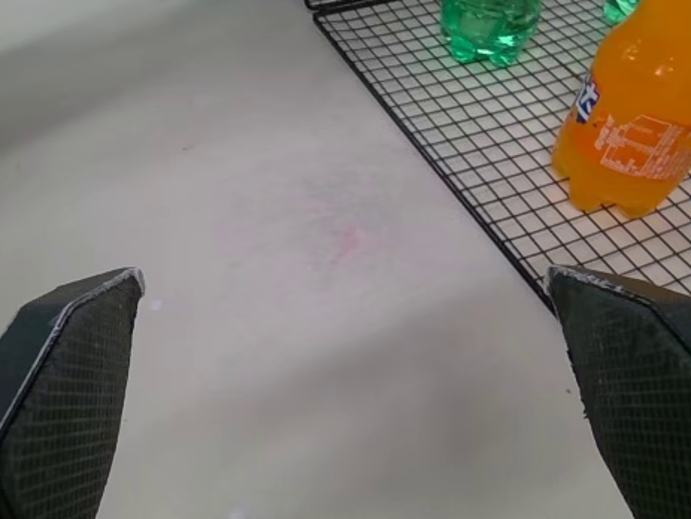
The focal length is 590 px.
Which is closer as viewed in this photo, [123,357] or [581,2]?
[123,357]

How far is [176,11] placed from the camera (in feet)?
1.30

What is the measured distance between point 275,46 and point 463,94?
0.12 m

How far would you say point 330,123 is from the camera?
0.34 meters

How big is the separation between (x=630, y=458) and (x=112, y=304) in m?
0.07

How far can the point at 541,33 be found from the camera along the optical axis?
413 millimetres

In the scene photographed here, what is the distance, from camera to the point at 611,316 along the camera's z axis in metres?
0.09

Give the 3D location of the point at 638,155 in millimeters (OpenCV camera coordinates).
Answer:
(129, -46, 269)

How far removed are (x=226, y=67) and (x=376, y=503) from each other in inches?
10.63

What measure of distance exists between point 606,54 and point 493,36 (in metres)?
0.11

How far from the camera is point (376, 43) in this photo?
1.279 feet

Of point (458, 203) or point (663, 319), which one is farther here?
point (458, 203)

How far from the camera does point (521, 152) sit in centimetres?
33.6

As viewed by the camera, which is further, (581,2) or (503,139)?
(581,2)

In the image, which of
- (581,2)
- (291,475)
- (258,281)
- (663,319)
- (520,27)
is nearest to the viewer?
(663,319)

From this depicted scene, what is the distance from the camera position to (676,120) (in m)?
0.25

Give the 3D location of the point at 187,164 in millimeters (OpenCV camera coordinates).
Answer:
(-84, -50, 307)

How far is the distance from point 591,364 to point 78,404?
72mm

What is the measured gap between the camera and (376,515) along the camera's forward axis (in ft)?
0.68

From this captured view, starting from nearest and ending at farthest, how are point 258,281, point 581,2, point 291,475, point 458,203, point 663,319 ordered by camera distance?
point 663,319 → point 291,475 → point 258,281 → point 458,203 → point 581,2

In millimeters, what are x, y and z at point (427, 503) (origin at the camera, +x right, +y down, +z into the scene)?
(29, 86, 210)

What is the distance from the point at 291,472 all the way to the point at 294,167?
0.527ft

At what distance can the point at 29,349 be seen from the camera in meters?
0.06
